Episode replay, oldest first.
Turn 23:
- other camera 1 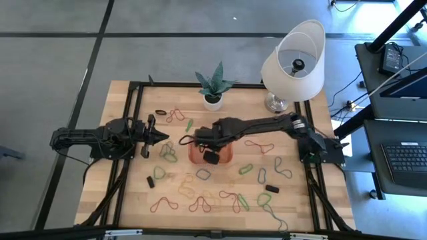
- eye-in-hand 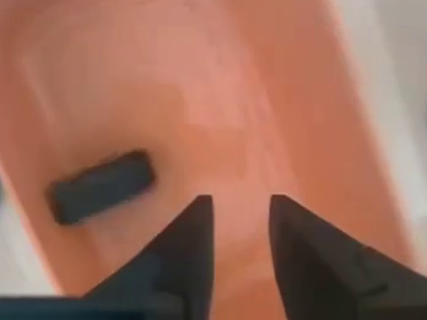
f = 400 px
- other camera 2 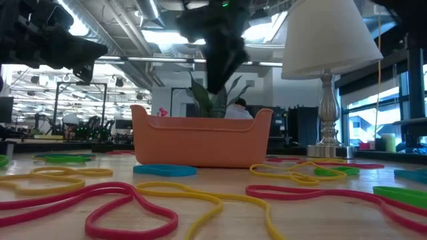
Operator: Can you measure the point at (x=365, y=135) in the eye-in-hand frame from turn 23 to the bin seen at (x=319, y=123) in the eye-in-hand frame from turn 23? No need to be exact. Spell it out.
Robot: Thirty millimetres
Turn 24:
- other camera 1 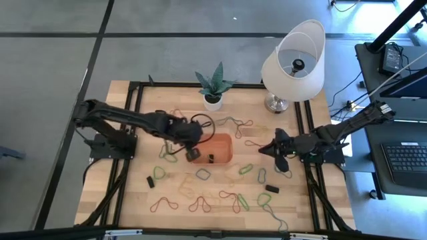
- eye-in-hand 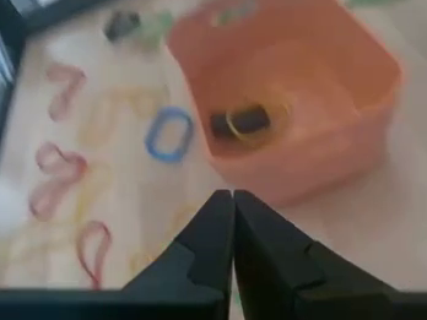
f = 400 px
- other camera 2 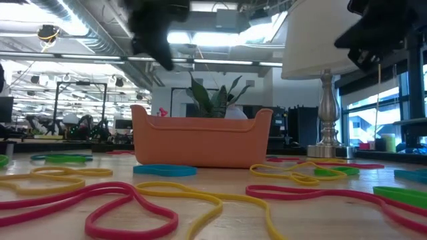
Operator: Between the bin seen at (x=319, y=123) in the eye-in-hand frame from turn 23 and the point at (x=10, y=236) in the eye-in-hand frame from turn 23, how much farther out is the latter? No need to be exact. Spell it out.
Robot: Thirty-five millimetres
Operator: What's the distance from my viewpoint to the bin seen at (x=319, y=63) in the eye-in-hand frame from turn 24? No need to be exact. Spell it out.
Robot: Three hundred eighty-seven millimetres
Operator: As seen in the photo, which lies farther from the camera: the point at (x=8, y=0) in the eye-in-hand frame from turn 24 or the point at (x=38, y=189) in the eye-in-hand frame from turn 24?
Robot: The point at (x=8, y=0) in the eye-in-hand frame from turn 24
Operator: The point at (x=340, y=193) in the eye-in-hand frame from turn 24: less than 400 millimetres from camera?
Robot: Yes
